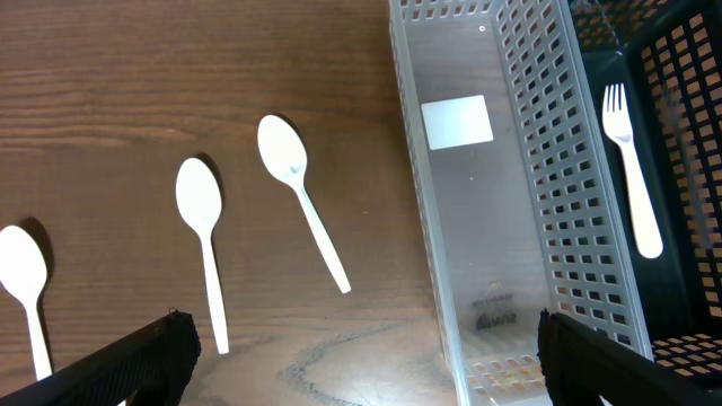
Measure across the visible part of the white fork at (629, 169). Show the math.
Real size ≈ 16.2 cm
Edges: (608, 85), (651, 257)
Size in the image = √((651 − 608)² + (257 − 85)²) = 177 px
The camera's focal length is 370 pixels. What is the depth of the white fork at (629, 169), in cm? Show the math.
Distance from the camera = focal length × real size / size in the image = 370 × 16.2 / 177 = 33.9 cm
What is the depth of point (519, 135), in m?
0.339
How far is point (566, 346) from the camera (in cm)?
8.2
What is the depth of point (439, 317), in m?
0.313
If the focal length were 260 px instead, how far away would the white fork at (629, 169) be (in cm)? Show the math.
Distance from the camera = focal length × real size / size in the image = 260 × 16.2 / 177 = 23.8 cm
